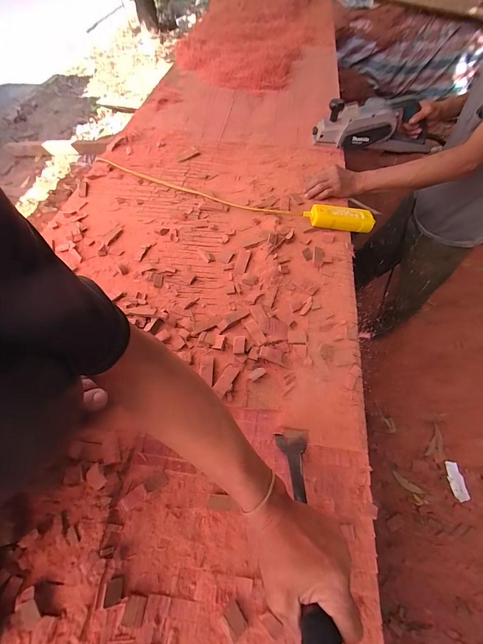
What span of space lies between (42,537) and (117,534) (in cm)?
9.6

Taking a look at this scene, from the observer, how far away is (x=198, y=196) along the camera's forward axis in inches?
31.60

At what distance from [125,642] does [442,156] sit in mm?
1087

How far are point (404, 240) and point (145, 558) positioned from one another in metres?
1.368

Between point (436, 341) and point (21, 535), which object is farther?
point (436, 341)

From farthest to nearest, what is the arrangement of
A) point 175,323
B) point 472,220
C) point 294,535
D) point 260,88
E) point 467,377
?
point 467,377 → point 260,88 → point 472,220 → point 175,323 → point 294,535

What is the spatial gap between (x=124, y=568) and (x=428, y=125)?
138.5 centimetres

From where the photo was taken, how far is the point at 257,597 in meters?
0.368

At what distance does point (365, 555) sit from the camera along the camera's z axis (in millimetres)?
400

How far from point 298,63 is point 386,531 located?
2.208 metres

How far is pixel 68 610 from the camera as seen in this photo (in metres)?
0.356

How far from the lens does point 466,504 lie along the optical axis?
4.064 ft

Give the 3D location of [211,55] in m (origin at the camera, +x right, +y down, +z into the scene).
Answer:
(-0.138, -1.231, 1.319)

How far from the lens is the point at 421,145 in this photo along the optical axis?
3.348ft

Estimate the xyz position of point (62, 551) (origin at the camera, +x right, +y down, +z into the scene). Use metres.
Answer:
(-0.241, 0.309, 0.385)

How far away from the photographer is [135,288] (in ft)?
2.055

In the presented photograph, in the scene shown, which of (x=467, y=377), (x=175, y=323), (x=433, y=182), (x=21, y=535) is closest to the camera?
(x=21, y=535)

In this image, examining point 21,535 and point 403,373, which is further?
point 403,373

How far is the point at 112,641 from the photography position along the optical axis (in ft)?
1.140

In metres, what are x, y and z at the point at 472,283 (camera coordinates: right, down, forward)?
(1.562, -0.261, 1.938)

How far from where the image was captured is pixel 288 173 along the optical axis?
90.7 cm

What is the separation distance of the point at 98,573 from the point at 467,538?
4.863ft

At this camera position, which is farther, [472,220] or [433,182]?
[472,220]
